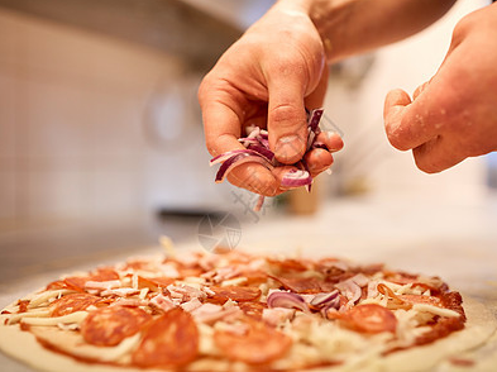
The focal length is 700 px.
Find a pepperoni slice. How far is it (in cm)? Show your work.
Pixel: (253, 344)
Opposite edges: (215, 343), (291, 344)
Apparent size = √((291 - 215)² + (344 - 343)²) = 76 px
Actual size ≈ 5.0 cm
Distance from the camera = focal length · actual size / apparent size = 700 · 5.0 / 76 = 46.1 cm
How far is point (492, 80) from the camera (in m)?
0.498
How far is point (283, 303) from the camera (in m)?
0.530
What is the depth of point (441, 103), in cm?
52.4
